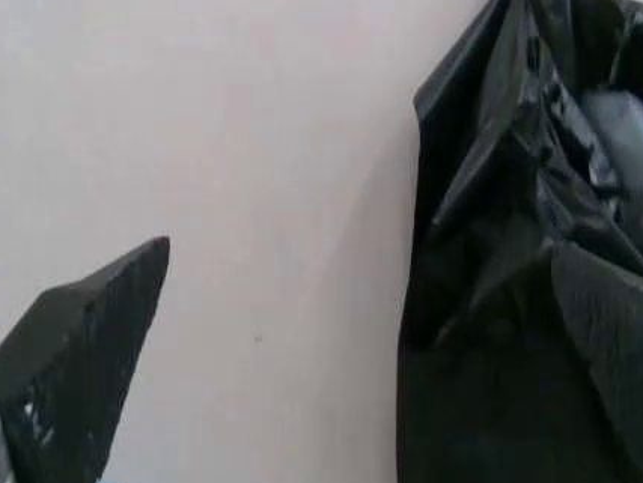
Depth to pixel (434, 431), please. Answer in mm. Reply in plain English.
The camera is separated from pixel (434, 431) by 451 mm.
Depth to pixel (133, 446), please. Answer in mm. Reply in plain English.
The camera is separated from pixel (133, 446) by 488 mm.
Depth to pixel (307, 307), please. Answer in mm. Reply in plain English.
The camera is separated from pixel (307, 307) by 498 mm.
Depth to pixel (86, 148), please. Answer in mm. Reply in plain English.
The camera is separated from pixel (86, 148) by 465 mm.
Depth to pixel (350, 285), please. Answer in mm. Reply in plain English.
The camera is separated from pixel (350, 285) by 501 mm.
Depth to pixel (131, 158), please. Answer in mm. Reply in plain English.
The camera is separated from pixel (131, 158) by 470 mm.
